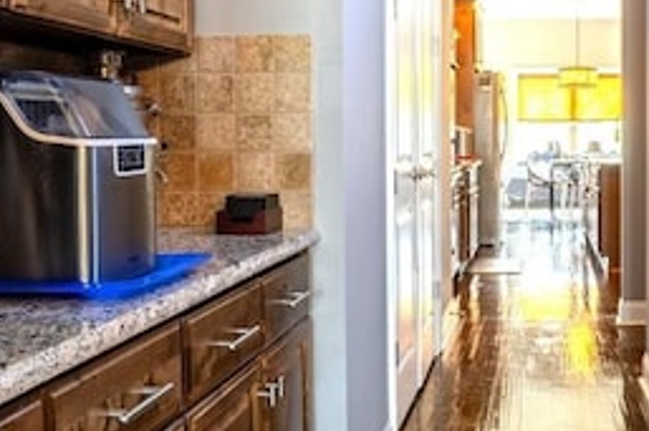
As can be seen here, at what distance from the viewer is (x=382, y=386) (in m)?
2.71

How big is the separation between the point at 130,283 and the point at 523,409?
7.14ft

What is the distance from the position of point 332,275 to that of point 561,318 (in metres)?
2.84

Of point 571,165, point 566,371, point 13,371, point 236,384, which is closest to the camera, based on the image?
point 13,371

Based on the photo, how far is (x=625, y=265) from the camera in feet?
14.4

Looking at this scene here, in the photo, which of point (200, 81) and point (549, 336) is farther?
point (549, 336)

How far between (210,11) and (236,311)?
89cm

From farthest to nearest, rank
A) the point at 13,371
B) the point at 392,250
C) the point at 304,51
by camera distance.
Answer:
the point at 392,250 → the point at 304,51 → the point at 13,371

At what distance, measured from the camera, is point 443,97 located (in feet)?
13.3

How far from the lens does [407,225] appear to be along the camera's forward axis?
10.4 feet

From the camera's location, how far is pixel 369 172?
2455 millimetres

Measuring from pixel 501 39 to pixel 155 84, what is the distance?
974 cm

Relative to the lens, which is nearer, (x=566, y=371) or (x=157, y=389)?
(x=157, y=389)

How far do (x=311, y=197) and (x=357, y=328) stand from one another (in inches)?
17.2

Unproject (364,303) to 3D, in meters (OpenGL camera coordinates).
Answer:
(0.14, -0.26, -2.42)

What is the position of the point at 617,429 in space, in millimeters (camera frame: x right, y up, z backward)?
(1102, -813, -2883)

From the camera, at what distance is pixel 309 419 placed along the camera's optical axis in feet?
7.07

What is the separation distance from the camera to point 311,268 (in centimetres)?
215

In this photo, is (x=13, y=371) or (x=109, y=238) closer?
(x=13, y=371)

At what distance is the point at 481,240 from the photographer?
294 inches

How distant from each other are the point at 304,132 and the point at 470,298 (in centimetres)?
339

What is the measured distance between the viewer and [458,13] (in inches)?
259

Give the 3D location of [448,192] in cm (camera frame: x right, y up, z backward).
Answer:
(72, 13, -450)
